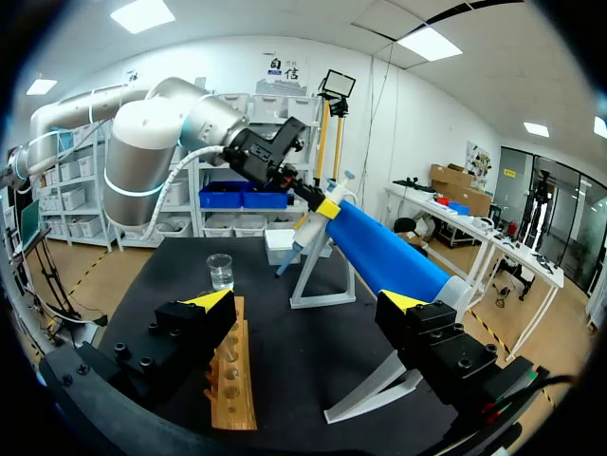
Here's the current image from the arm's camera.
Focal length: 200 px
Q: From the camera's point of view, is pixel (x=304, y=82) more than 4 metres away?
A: No.
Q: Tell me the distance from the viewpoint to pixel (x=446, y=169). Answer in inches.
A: 98.0 inches.
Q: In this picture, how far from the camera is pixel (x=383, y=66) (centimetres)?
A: 205.7 centimetres.
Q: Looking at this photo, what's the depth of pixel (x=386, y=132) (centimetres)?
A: 245.2 centimetres.
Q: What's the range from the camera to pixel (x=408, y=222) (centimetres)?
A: 174.7 centimetres.
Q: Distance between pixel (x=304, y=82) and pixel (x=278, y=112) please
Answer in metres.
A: 0.782 metres.
